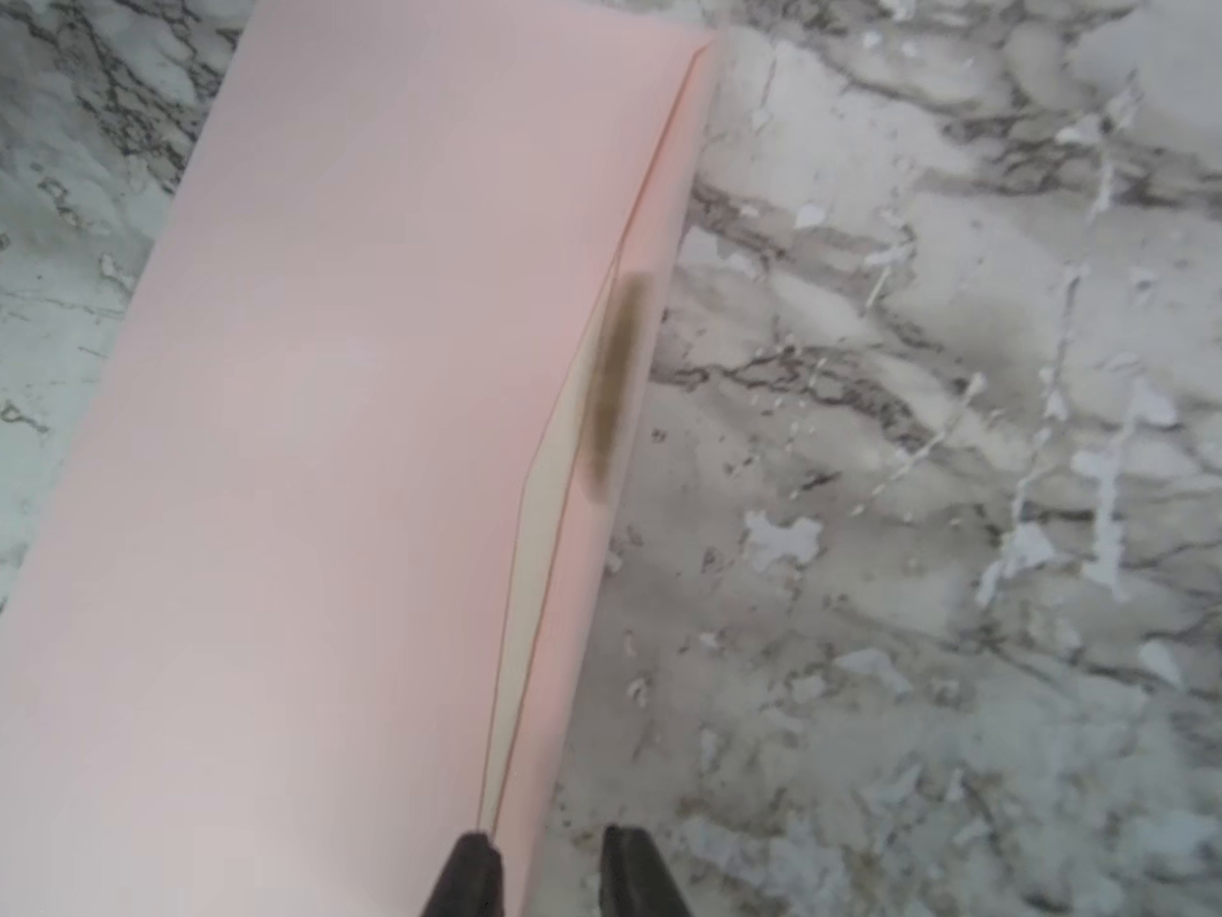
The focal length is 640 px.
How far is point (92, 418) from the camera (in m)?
0.132
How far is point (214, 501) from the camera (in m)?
0.128
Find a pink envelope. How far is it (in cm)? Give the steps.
Pixel: (272, 693)
Edge pixels: (77, 434), (586, 629)
Span in pixels = sqrt((586 - 77)^2 + (629 - 434)^2) = 545 px
Real span ≈ 11.0 cm
Depth = focal length * real span / span in pixels = 640 * 11.0 / 545 = 12.9 cm
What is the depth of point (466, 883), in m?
0.082
